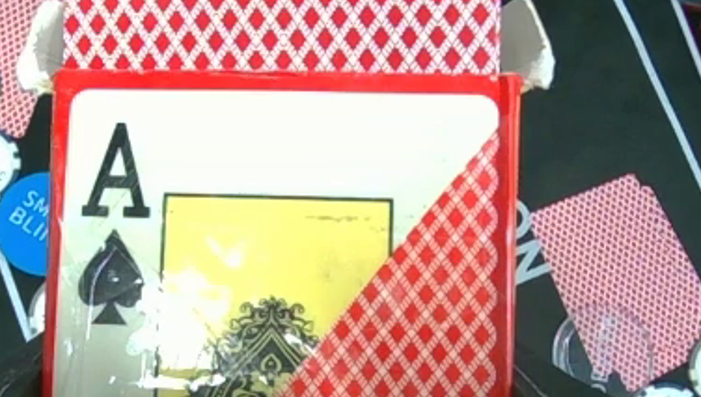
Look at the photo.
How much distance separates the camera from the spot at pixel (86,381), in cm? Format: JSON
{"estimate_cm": 10.5}
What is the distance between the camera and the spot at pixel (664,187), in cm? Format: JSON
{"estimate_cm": 43.0}
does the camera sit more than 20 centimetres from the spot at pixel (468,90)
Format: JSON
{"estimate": false}
